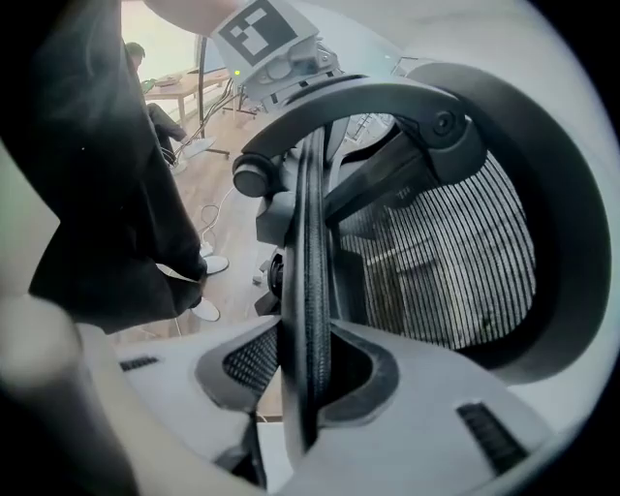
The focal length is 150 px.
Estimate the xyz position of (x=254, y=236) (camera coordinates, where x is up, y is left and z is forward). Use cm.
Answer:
(8.0, 44.0, 113.4)

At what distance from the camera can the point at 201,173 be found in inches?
45.13

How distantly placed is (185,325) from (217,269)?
432 mm

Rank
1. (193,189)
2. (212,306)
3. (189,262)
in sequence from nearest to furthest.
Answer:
1. (189,262)
2. (212,306)
3. (193,189)

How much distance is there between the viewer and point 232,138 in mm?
1475

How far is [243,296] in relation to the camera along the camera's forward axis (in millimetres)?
936

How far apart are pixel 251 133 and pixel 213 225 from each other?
151.3cm

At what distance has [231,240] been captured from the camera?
1.049 meters

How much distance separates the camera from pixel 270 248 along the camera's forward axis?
3.786ft

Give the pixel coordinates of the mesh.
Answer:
[455,271]

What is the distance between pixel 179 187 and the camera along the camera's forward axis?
101.1 cm

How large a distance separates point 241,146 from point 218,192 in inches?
30.70

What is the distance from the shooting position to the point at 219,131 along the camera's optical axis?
143.9 cm

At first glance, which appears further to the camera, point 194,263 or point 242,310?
point 242,310

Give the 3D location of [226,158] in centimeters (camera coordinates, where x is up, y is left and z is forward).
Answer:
(95.8, 89.4, 131.7)

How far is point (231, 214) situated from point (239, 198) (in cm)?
19.4

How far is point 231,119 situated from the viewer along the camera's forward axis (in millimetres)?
1614

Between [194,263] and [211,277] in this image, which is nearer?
[194,263]
